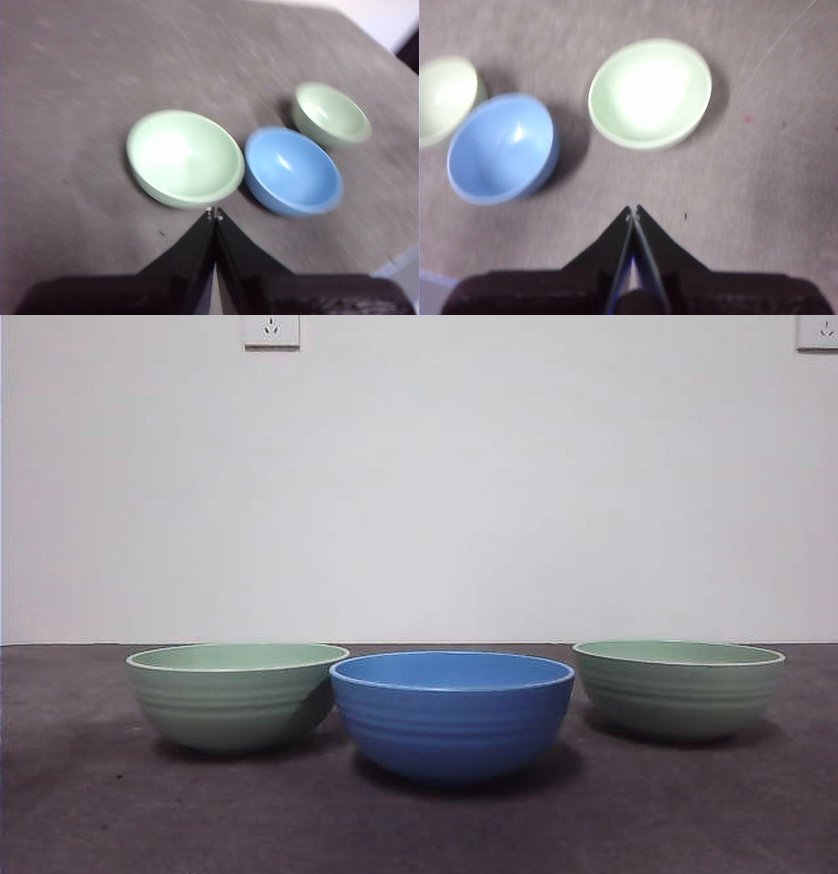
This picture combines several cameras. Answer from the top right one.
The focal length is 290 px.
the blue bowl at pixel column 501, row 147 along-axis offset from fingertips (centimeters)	26.6
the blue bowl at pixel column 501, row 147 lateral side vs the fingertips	left
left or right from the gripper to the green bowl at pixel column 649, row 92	right
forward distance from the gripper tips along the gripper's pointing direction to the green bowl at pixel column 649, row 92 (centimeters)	26.9
